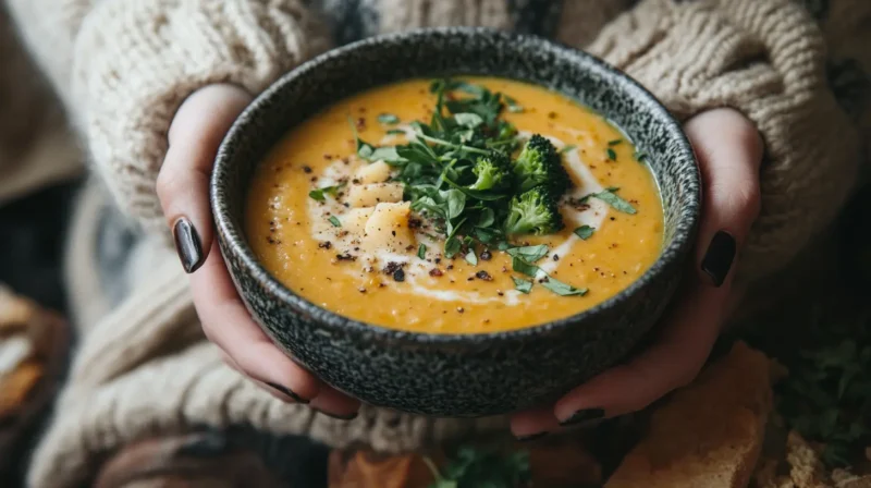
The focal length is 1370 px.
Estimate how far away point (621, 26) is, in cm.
57.3
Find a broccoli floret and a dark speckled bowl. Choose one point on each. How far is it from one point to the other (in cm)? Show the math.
Broccoli floret: at (534, 214), depth ≈ 46.5 cm
Dark speckled bowl: at (456, 355), depth ≈ 41.3 cm
Offset across the image ≈ 5.1 cm
Depth offset = 46.5 - 41.3 = 5.2 cm
Distance = √(offset across the image² + depth offset²) = √(5.1² + 5.2²) = 7.3 cm
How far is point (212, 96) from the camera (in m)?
0.528
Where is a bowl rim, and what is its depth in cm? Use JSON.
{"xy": [427, 337], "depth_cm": 41.1}
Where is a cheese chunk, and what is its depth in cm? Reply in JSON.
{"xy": [373, 194], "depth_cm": 48.5}
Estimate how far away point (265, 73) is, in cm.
54.2
